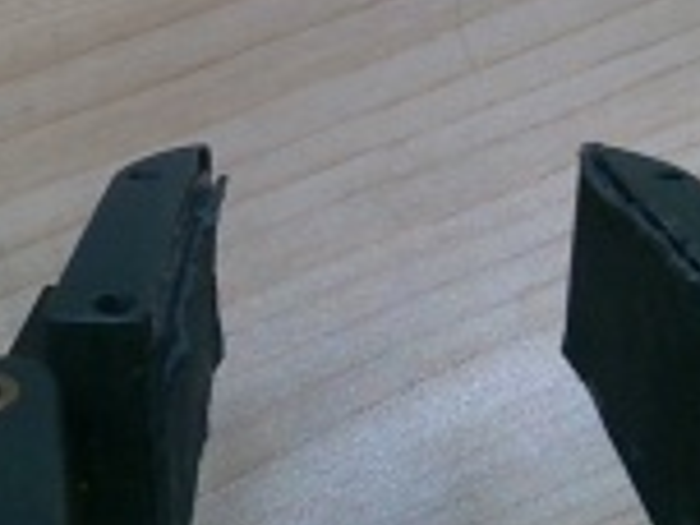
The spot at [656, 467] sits 90 mm from the camera.
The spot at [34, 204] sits 152 mm from the camera.
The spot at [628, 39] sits 172 mm from the camera.
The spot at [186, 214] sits 91 mm from the camera.
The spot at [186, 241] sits 88 mm from the camera.
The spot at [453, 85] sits 166 mm from the camera.
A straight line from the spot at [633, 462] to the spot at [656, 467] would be 6 mm long.
